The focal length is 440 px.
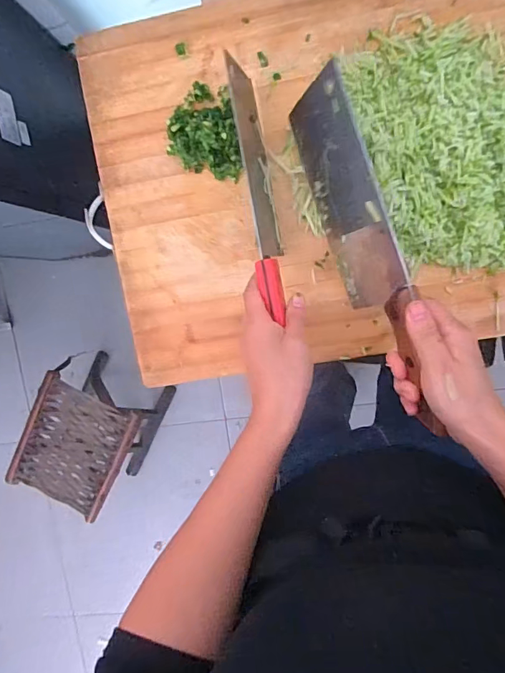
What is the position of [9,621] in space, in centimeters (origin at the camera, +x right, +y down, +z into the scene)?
(-88.5, 103.9, 161.8)

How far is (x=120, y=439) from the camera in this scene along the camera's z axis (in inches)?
40.69

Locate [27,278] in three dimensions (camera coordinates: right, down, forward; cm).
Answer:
(-67.6, -17.3, 133.6)

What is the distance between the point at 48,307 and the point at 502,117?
1.315m

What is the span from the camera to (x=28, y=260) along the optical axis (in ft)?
4.362

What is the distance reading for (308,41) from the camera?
0.423 metres

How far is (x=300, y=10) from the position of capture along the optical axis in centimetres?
42.3

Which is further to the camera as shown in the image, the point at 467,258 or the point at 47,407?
the point at 47,407

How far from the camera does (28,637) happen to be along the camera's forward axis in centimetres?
163.4

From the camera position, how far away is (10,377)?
1561 mm

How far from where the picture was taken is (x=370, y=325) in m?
0.460

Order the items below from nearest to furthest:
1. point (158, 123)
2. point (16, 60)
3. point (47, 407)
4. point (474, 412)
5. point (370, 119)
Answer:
point (474, 412)
point (370, 119)
point (158, 123)
point (16, 60)
point (47, 407)

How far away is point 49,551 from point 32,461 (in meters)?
0.794

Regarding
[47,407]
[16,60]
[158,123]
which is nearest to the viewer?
[158,123]

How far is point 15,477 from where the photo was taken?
106.1 cm

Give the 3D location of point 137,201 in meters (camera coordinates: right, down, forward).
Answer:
(-0.120, -0.141, 0.464)

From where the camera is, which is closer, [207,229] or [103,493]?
[207,229]

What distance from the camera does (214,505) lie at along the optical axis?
1.127 ft

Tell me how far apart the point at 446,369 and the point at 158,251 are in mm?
304

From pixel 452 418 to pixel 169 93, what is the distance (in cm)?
39.9

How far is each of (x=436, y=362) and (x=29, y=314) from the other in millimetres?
1309

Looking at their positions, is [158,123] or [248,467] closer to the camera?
[248,467]

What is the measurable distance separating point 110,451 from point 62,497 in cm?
17.8
